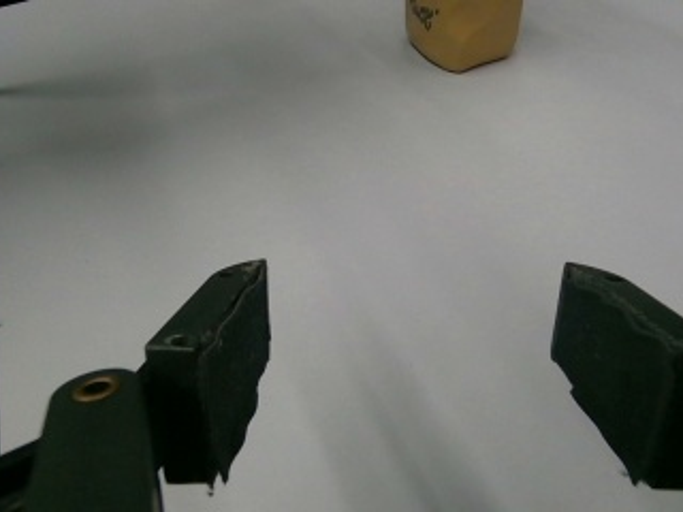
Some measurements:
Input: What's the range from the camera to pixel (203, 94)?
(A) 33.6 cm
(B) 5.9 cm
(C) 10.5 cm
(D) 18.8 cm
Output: (A)
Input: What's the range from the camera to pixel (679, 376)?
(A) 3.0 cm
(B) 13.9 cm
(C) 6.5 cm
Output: (C)
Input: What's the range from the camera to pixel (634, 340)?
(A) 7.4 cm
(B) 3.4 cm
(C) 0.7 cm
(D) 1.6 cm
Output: (A)
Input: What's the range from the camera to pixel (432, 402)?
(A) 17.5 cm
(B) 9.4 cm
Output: (A)
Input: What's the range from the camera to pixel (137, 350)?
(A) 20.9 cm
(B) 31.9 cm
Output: (A)
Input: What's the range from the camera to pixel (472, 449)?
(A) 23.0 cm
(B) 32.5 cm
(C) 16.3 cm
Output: (C)
